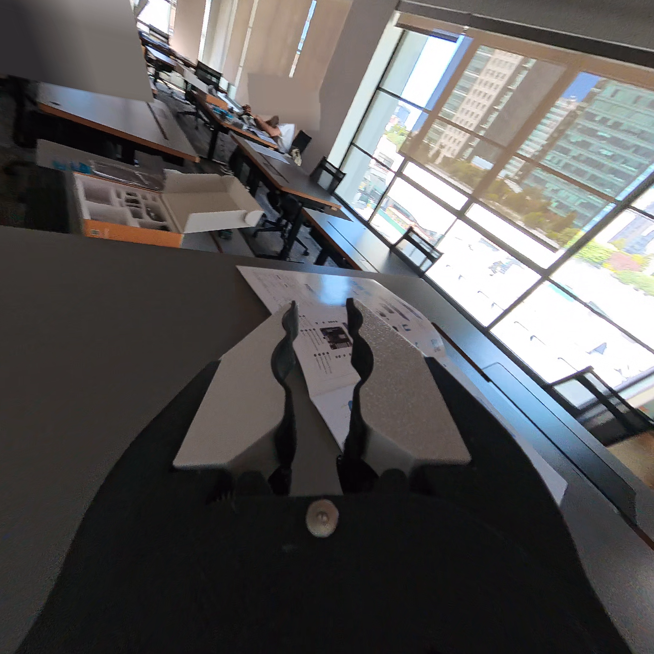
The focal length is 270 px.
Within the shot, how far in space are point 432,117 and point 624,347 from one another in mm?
3429

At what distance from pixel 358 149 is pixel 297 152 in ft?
3.65

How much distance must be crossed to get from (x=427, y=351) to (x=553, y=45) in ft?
12.56

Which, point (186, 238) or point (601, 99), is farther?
point (601, 99)

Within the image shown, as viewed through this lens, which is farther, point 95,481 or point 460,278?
point 460,278

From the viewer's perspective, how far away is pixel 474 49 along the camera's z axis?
3.20 meters

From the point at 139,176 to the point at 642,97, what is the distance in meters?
3.92

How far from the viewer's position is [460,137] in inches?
133.32

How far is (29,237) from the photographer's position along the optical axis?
238 millimetres

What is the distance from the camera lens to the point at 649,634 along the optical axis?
238 millimetres

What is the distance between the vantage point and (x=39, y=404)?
0.518ft

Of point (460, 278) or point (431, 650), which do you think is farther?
point (460, 278)

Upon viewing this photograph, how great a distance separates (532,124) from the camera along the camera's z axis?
9.422 ft

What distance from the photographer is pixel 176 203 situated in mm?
1183

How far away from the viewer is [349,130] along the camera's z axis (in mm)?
4466

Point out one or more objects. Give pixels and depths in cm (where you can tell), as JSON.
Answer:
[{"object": "dark desk", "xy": [117, 318], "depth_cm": 22.1}, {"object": "printed sheet", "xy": [385, 318]}]

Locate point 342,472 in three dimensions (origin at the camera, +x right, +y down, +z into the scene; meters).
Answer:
(0.012, 0.114, 0.215)

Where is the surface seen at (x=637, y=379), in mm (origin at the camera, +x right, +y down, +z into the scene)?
(2754, 466, 2431)
